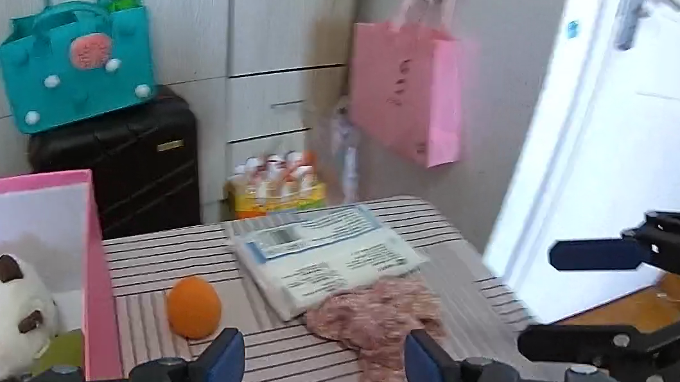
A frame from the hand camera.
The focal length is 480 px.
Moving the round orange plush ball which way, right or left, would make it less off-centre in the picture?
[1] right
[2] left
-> 1
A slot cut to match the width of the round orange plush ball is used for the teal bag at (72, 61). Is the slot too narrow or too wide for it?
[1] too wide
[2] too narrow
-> 2
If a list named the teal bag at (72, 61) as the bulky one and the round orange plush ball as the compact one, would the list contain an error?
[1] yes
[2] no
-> 2
